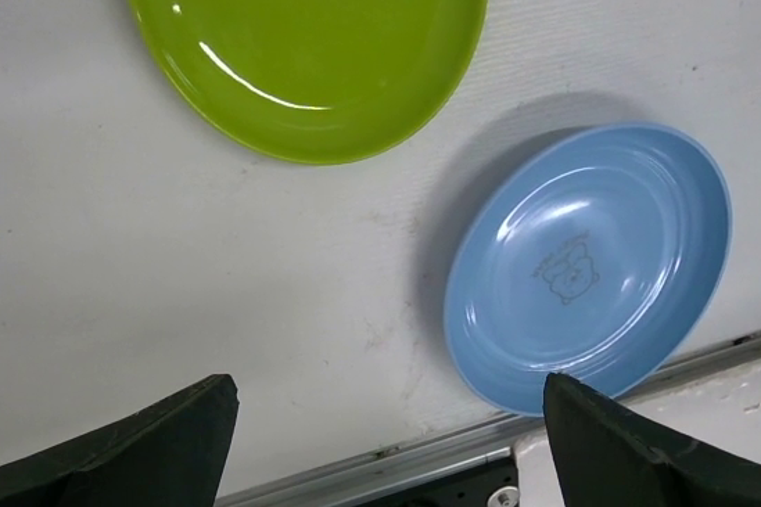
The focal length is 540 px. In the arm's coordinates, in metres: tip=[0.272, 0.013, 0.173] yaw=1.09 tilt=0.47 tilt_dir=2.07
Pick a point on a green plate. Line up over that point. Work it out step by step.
Green plate: pixel (315, 75)
Where the gripper would land: (312, 215)
Gap right in the picture ≈ 0.006 m
Gap up in the picture ≈ 0.069 m
Picture right, in the arm's axes = (cos(yaw), sin(yaw)) = (cos(1.09), sin(1.09)) = (0.462, 0.887)
Picture up, in the arm's axes = (-sin(yaw), cos(yaw)) = (-0.887, 0.462)
Move = gap right × picture right + gap up × picture up = 0.006 × (0.462, 0.887) + 0.069 × (-0.887, 0.462) = (-0.058, 0.037) m
Target = tip + move = (0.272, 0.013) + (-0.058, 0.037) = (0.214, 0.050) m
Distance to move = √((-0.058)² + 0.037²) = 0.069 m
Already lined up (within 0.02 m)? 0.069 ≥ 0.02, so no
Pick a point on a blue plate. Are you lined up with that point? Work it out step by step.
Blue plate: pixel (589, 262)
Where the gripper would land: (312, 215)
Gap right in the picture ≈ 0.174 m
Gap up in the picture ≈ -0.048 m
Picture right, in the arm's axes = (cos(yaw), sin(yaw)) = (cos(1.09), sin(1.09)) = (0.462, 0.887)
Picture up, in the arm's axes = (-sin(yaw), cos(yaw)) = (-0.887, 0.462)
Move = gap right × picture right + gap up × picture up = 0.174 × (0.462, 0.887) + (-0.048) × (-0.887, 0.462) = (0.123, 0.132) m
Target = tip + move = (0.272, 0.013) + (0.123, 0.132) = (0.395, 0.145) m
Distance to move = √(0.123² + 0.132²) = 0.180 m
Lined up (within 0.02 m)? 0.180 ≥ 0.02, so no
